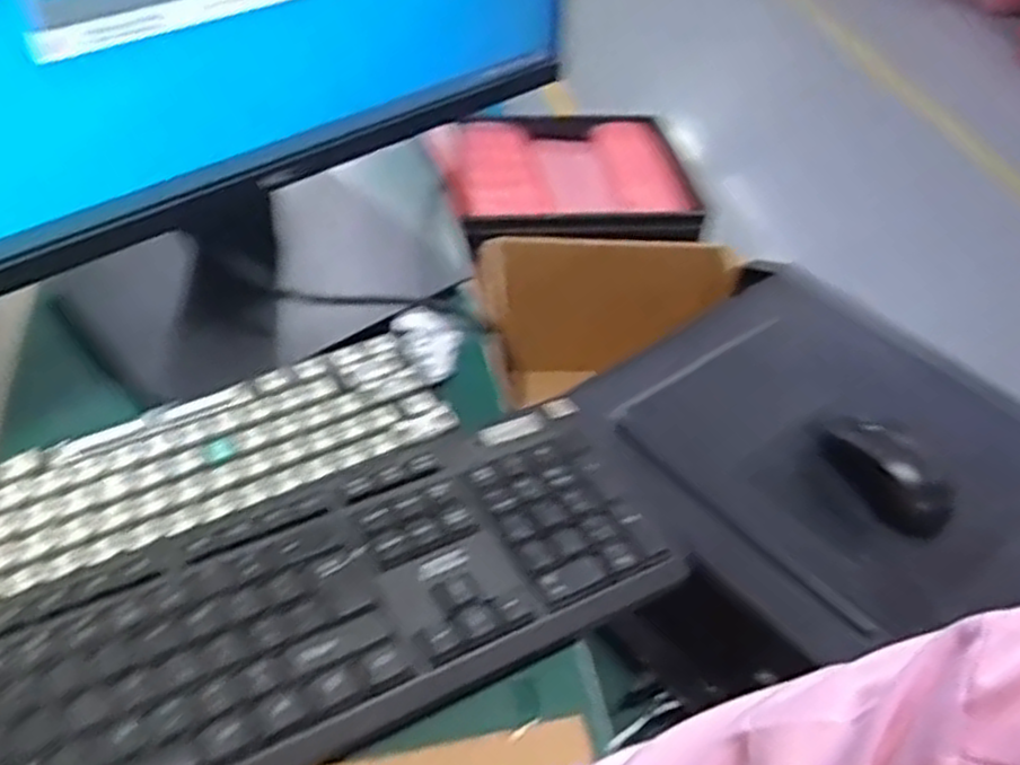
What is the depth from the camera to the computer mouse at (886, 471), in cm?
66.4
